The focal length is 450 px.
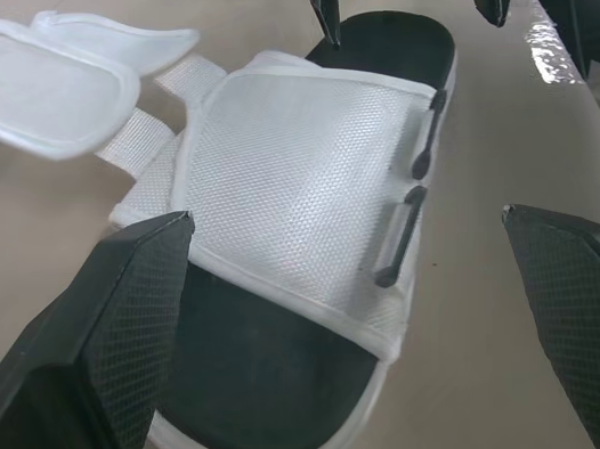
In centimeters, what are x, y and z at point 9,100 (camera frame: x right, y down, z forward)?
(-11.7, -5.0, 17.9)

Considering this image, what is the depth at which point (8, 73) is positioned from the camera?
0.608 feet

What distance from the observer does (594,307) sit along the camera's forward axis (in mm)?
68

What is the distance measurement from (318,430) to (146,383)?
77mm

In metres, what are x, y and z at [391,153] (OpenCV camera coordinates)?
(0.036, -0.028, 0.172)

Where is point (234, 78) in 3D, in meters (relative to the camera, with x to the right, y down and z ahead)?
(-0.029, -0.065, 0.195)

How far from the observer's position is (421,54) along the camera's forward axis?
9.34 inches

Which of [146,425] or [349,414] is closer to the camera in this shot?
[146,425]

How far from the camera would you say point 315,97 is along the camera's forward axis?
7.20 inches

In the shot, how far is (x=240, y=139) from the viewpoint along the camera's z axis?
0.17 meters

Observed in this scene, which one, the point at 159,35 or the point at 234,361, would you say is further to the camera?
the point at 159,35

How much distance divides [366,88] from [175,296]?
5.18 inches

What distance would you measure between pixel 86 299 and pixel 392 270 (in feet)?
0.34

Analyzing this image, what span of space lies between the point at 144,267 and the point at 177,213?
0.081 feet

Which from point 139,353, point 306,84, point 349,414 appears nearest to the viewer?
point 139,353

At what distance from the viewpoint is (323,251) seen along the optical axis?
5.87 inches

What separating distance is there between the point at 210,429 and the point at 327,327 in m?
0.05

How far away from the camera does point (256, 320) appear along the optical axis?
5.77 inches

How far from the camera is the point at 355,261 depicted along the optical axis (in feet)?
0.49

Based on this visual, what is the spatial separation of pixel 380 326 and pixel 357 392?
0.02 meters

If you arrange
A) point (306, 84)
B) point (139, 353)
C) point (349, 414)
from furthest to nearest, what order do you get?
point (306, 84) > point (349, 414) > point (139, 353)

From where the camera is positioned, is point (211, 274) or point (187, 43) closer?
point (211, 274)

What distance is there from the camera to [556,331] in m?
0.08
